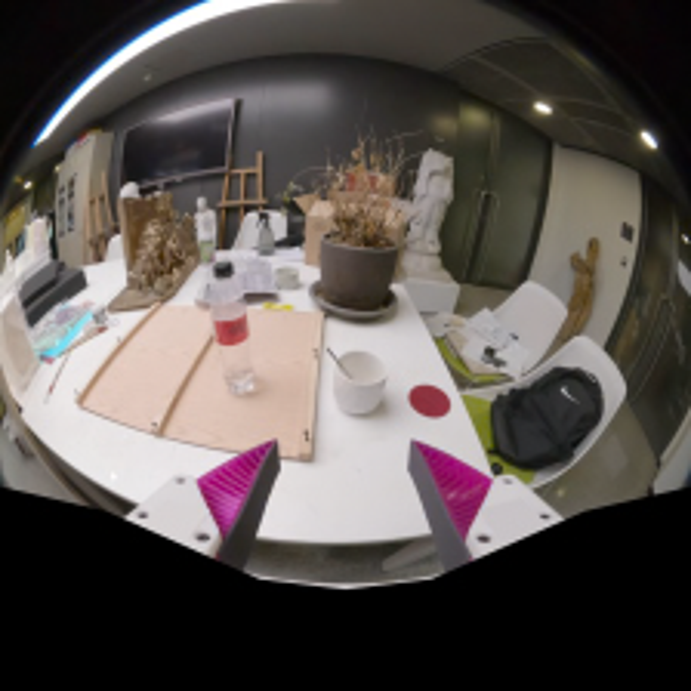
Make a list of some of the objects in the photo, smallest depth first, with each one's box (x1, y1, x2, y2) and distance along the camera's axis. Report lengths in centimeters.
1. clear plastic bottle: [210, 262, 256, 395]; 36.9 cm
2. white cup: [333, 352, 386, 416]; 42.4 cm
3. wooden board: [80, 305, 324, 460]; 47.0 cm
4. red round coaster: [410, 386, 450, 416]; 51.4 cm
5. potted dried plant: [318, 136, 407, 312]; 65.7 cm
6. black backpack: [490, 367, 602, 469]; 68.6 cm
7. white cup: [275, 265, 299, 290]; 84.8 cm
8. cardboard box: [296, 194, 407, 281]; 96.3 cm
9. white chair: [494, 281, 568, 373]; 112.0 cm
10. white statue: [401, 148, 453, 281]; 196.6 cm
11. white chair: [231, 210, 287, 250]; 198.7 cm
12. wooden easel: [219, 151, 268, 250]; 231.3 cm

